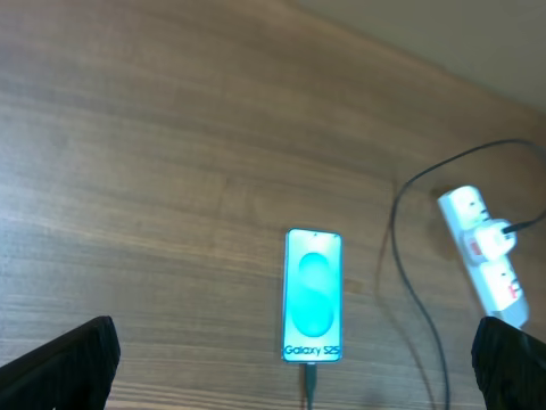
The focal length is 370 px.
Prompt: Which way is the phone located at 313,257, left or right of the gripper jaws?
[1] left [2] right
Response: [2]

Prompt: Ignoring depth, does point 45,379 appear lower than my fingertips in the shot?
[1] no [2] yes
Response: [2]

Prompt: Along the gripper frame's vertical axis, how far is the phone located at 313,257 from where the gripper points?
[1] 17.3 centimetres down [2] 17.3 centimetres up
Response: [1]

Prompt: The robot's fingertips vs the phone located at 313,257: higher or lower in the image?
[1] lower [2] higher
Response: [1]

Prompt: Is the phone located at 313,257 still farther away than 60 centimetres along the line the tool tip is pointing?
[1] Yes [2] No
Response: [2]

